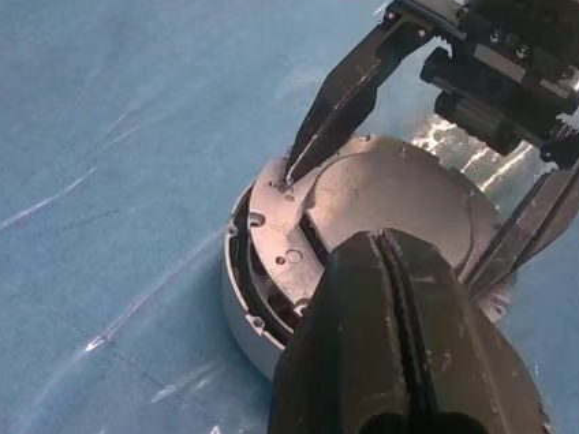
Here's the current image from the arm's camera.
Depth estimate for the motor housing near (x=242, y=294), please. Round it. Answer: 17 centimetres.
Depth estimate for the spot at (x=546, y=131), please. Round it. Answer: 17 centimetres.
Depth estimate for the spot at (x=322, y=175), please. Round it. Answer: 18 centimetres.
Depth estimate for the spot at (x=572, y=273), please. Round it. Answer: 23 centimetres.
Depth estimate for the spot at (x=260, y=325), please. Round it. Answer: 16 centimetres.
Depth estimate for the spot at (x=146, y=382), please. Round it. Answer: 17 centimetres.
